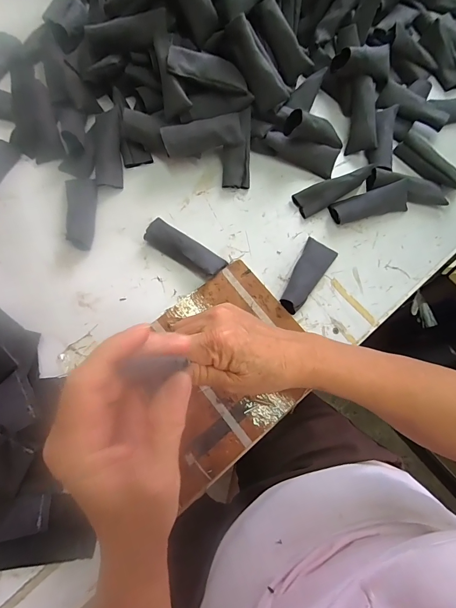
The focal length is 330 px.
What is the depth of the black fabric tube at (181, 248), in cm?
41.5
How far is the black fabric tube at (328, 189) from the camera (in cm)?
44.3
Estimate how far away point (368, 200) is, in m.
0.429
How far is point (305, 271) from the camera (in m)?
0.407
